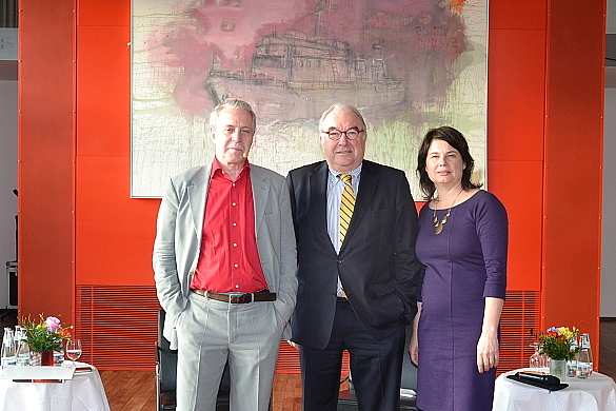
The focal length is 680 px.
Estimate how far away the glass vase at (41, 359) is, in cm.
347.1
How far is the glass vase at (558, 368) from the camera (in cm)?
344.9
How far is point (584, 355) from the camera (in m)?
3.451
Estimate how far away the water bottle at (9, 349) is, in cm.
348.2
